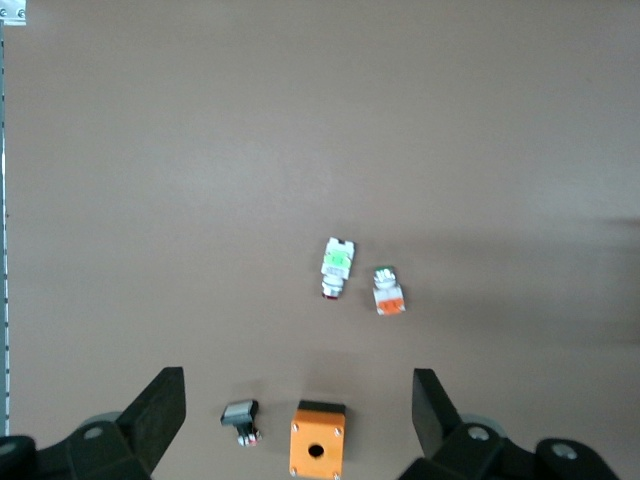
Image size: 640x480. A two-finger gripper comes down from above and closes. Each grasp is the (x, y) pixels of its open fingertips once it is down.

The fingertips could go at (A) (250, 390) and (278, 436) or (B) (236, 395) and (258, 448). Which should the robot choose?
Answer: B

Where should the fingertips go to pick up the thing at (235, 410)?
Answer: [[215, 418], [267, 419]]

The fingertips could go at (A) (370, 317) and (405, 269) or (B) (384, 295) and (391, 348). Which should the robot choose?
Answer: A

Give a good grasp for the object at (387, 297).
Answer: [[367, 292], [406, 284]]

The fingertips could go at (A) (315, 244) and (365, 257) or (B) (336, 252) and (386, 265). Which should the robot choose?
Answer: A

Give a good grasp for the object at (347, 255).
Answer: [[316, 263], [355, 273]]

